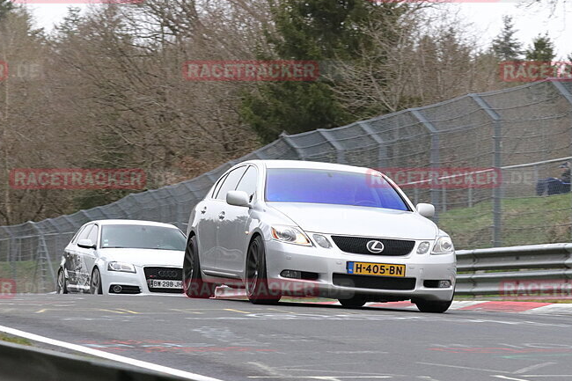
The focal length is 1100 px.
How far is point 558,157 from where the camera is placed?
14.2 m

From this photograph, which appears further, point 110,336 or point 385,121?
point 385,121

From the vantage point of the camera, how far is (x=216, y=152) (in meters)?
42.3

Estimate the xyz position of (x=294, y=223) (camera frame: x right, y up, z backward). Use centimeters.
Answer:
(8, -33, -1082)

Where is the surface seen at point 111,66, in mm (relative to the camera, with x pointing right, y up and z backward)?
(-7031, 4994, -44105)

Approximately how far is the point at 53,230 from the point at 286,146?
16.8 meters

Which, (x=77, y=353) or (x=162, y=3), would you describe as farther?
(x=162, y=3)

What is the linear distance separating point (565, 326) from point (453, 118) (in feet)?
21.7

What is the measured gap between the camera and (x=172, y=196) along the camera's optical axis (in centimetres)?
2383

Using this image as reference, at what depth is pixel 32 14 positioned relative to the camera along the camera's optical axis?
56.5 meters

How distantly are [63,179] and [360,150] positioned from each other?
35086mm

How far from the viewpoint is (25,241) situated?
3562cm

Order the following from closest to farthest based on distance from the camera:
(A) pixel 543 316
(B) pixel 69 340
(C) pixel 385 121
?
(B) pixel 69 340 → (A) pixel 543 316 → (C) pixel 385 121

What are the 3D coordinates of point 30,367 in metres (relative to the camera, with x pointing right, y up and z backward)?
(-0.88, -0.61, -3.75)

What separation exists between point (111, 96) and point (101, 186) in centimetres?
432

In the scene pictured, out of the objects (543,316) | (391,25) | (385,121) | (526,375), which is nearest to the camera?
(526,375)

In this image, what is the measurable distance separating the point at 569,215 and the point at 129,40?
32621 mm

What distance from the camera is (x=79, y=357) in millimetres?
3533

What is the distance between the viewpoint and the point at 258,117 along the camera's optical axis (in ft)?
120

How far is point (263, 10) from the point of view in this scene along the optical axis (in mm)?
44652

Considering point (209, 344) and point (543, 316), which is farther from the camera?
point (543, 316)

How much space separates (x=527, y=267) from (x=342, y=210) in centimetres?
394

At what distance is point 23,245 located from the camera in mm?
35989
